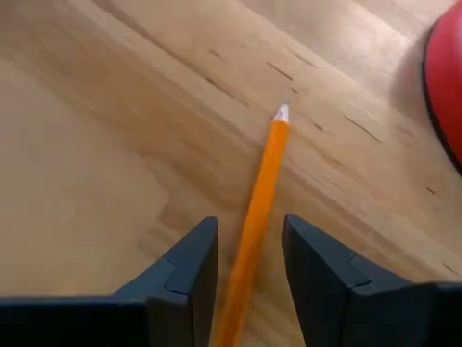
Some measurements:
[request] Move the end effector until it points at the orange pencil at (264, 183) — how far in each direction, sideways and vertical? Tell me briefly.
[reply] Approximately 0.7 cm to the right and 0.8 cm up.
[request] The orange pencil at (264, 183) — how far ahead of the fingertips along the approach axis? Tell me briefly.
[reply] About 1.9 cm along the axis.
